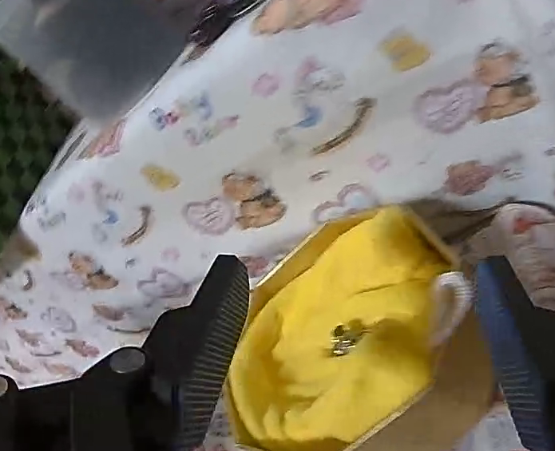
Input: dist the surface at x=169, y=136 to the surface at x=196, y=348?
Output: 0.149 m
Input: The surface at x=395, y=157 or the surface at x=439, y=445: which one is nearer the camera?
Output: the surface at x=439, y=445
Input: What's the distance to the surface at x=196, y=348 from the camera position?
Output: 0.091 m
